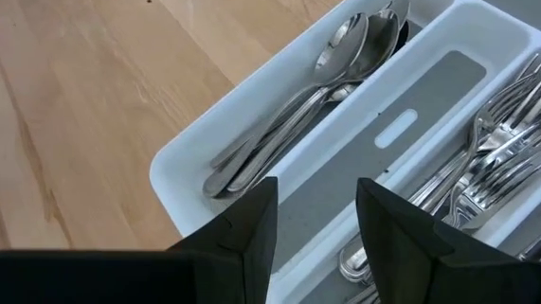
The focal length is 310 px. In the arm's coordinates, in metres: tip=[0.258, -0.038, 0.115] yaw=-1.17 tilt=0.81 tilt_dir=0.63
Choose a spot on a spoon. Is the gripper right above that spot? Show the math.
Spoon: at (339, 54)
Where the gripper would land: (342, 226)
Offset right in the picture ≈ 0.008 m
Offset up in the picture ≈ 0.118 m
Picture right, in the arm's axes = (cos(yaw), sin(yaw)) = (cos(-1.17), sin(-1.17)) = (0.390, -0.921)
Picture up, in the arm's axes = (-sin(yaw), cos(yaw)) = (0.921, 0.390)
Move = offset right × picture right + offset up × picture up = 0.008 × (0.390, -0.921) + 0.118 × (0.921, 0.390) = (0.112, 0.039) m
Goal = tip + move = (0.258, -0.038) + (0.112, 0.039) = (0.370, 0.001) m
Length of the move = √(0.112² + 0.039²) = 0.119 m
Lined up (within 0.02 m)? 0.119 ≥ 0.02, so no
